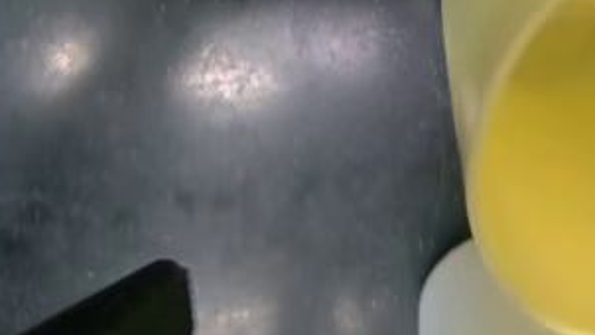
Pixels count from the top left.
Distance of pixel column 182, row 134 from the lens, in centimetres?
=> about 17.5 centimetres
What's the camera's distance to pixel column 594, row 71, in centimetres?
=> about 14.9 centimetres
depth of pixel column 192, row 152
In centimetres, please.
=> about 17.7 centimetres
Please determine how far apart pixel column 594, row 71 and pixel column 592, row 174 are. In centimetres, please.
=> about 3.2 centimetres
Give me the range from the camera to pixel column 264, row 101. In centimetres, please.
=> about 17.0 centimetres
